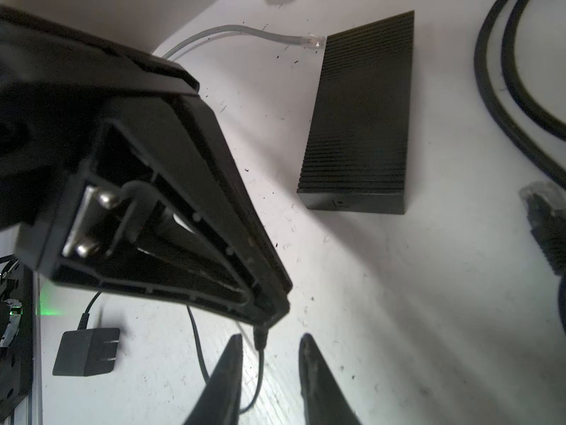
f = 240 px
The camera sees pixel (x=490, y=210) at a depth of 14.0 cm.
From the camera's viewpoint, the farther of pixel (x=295, y=117) and pixel (x=231, y=282) is pixel (x=295, y=117).
Ranking pixel (x=253, y=318) and pixel (x=127, y=391) by depth, the farther comes out as pixel (x=127, y=391).
From pixel (x=395, y=79) to pixel (x=231, y=282) it is 16.3 cm.
Judging by eye, pixel (x=395, y=79) is 16.5 cm from the camera.
Judging by eye, pixel (x=121, y=256) is 8.1 cm from the camera.
Taking depth into account, pixel (x=121, y=256) and pixel (x=253, y=318) are 5.1 cm apart.
